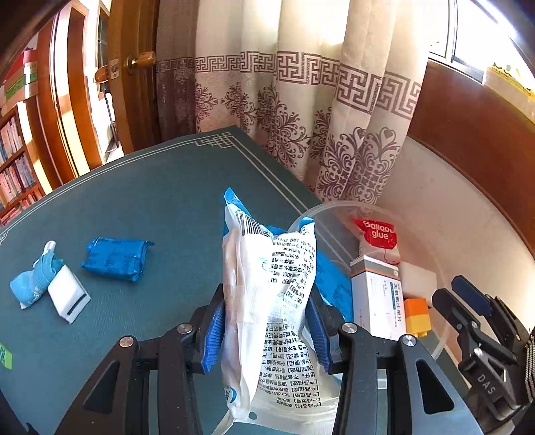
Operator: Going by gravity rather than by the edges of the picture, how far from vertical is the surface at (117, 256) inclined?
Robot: approx. 86°
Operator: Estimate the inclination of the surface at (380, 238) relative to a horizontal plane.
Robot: approx. 4°
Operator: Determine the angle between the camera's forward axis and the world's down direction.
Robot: approx. 44°
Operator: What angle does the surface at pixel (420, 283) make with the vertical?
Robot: approx. 84°
